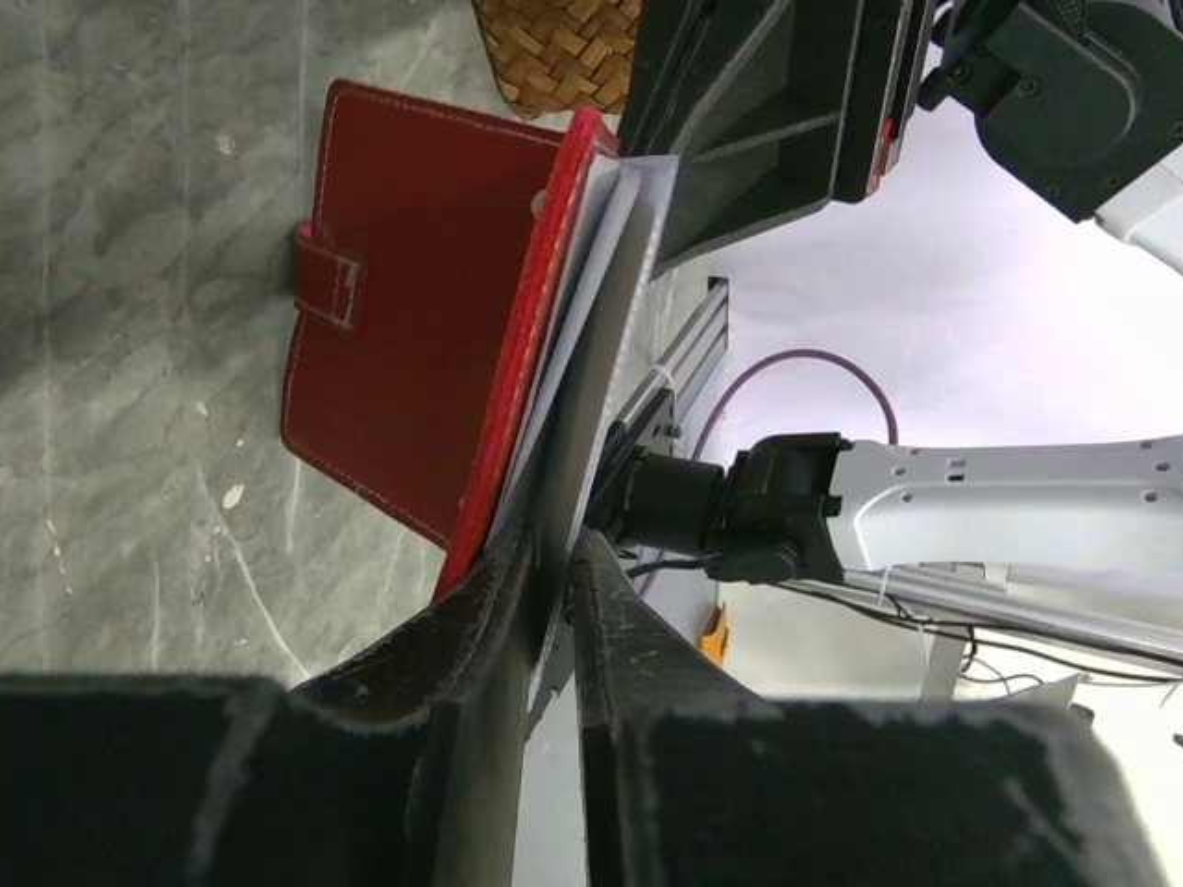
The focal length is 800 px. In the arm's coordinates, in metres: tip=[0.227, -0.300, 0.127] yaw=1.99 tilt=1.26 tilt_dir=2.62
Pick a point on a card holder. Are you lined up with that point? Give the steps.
Card holder: at (416, 333)
Spot straight below the gripper: (114, 465)
Offset right in the image ≈ 0.050 m
Offset up in the image ≈ 0.028 m
Image right, in the arm's axes = (cos(yaw), sin(yaw)) = (cos(1.99), sin(1.99)) = (-0.407, 0.913)
Image up, in the arm's axes = (-sin(yaw), cos(yaw)) = (-0.913, -0.407)
Move = offset right × image right + offset up × image up = 0.050 × (-0.407, 0.913) + 0.028 × (-0.913, -0.407) = (-0.046, 0.034) m
Target = tip + move = (0.227, -0.300) + (-0.046, 0.034) = (0.181, -0.266) m
Length of the move = √((-0.046)² + 0.034²) = 0.057 m
Lined up (within 0.02 m)? 0.057 ≥ 0.02, so no
